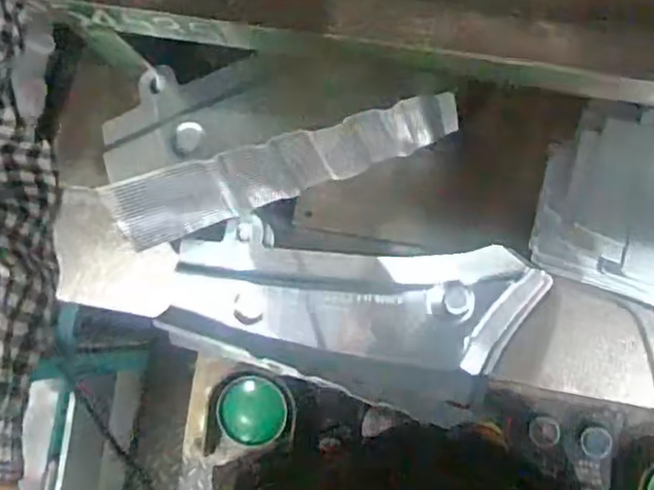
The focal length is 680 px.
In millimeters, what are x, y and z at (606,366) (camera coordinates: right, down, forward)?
(250, 109, 596)

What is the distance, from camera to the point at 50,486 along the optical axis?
110.5cm

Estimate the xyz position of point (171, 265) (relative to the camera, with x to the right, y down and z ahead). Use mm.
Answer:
(-141, 19, 629)

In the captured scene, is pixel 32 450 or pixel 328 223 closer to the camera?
pixel 328 223

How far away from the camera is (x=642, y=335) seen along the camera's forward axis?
58.8 cm

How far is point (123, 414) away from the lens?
1.47m

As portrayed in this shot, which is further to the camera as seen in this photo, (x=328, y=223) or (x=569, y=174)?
(x=328, y=223)

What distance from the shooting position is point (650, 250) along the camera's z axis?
515 mm

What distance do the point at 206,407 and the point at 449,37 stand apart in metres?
0.42

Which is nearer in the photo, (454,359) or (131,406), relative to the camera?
(454,359)

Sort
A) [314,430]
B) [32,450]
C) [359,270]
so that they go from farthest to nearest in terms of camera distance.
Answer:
[32,450]
[314,430]
[359,270]

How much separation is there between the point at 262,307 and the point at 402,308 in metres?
0.12

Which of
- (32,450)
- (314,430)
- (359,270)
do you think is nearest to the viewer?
(359,270)

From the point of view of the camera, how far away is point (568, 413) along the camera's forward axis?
649mm

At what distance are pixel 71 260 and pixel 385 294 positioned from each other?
0.977ft

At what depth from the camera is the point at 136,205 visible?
56.1cm

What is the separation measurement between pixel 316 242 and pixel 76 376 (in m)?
0.72

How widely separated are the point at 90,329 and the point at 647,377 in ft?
3.05

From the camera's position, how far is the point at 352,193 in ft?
2.00

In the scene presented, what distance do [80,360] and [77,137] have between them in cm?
64.1

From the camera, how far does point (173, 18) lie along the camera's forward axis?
47.7cm

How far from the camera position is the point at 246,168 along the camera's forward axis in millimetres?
540

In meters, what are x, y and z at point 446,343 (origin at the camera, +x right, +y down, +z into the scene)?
(0.102, 0.084, 0.574)
